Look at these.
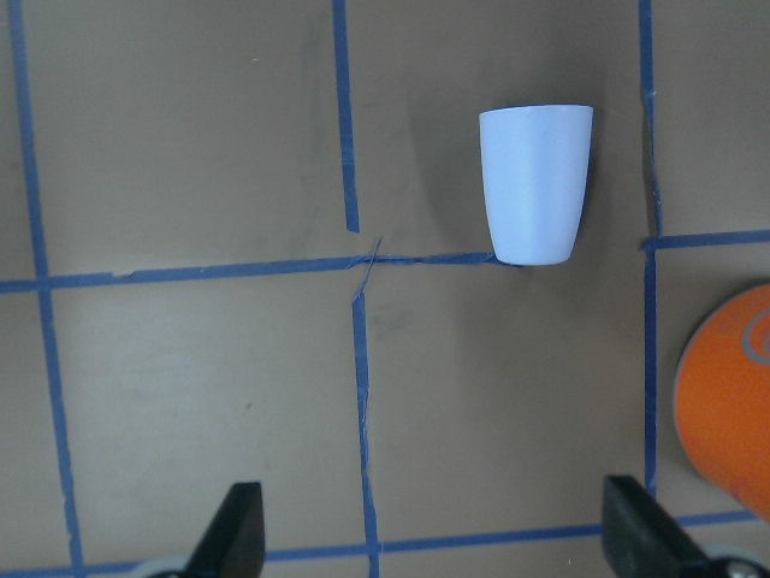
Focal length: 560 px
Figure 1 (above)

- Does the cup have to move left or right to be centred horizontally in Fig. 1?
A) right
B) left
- B
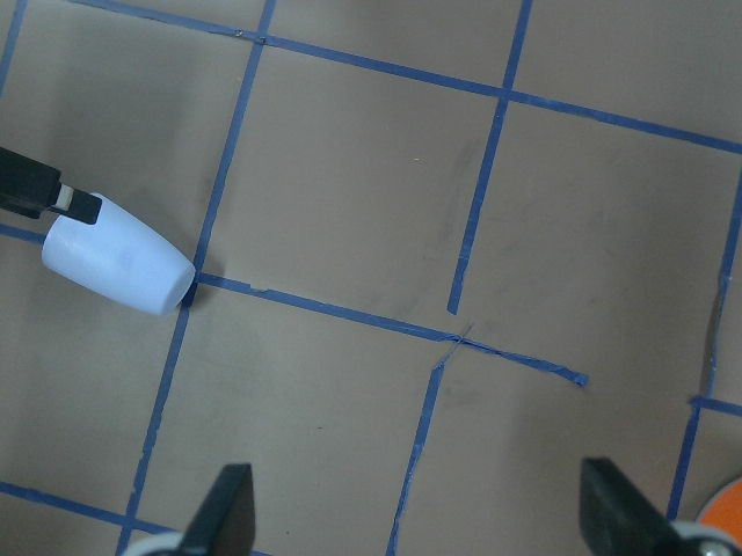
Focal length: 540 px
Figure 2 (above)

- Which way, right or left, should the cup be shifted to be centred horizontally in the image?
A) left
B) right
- B
